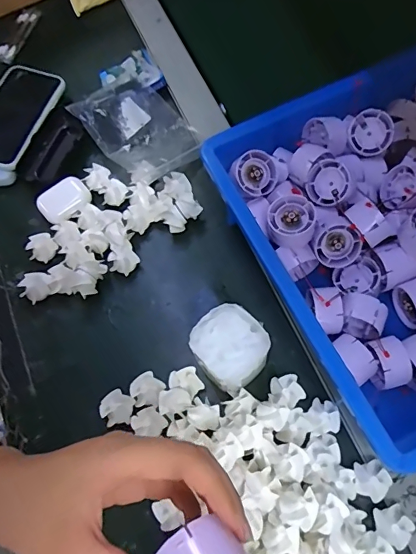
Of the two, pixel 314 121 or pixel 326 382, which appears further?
pixel 314 121

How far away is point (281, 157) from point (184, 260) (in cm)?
15.7

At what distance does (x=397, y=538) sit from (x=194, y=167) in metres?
0.450

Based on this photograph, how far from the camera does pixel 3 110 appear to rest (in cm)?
57.6

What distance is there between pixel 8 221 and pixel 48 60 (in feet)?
0.883

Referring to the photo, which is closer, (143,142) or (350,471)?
(350,471)

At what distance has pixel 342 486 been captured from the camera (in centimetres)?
37.2

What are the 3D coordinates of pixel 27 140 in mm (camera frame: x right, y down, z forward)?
(-218, -164, 551)

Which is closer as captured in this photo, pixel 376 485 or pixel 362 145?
pixel 376 485

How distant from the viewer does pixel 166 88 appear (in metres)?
0.600

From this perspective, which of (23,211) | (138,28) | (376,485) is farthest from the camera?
(138,28)

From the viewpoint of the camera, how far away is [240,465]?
1.204 feet

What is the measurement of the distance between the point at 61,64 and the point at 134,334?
1.350 ft

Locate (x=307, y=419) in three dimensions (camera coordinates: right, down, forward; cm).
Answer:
(9.4, 13.4, 39.7)

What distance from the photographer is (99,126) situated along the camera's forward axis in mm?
554

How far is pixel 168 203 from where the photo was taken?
50.6 centimetres

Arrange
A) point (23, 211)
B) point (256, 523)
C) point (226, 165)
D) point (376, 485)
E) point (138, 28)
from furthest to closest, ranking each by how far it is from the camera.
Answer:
point (138, 28), point (23, 211), point (226, 165), point (376, 485), point (256, 523)

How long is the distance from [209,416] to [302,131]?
1.072 ft

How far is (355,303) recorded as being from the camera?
0.412m

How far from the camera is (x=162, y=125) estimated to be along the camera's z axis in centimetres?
57.1

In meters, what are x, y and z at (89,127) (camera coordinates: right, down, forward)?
(-0.143, -0.181, 0.551)

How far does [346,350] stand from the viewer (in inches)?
15.78

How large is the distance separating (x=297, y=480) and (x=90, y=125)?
460 millimetres
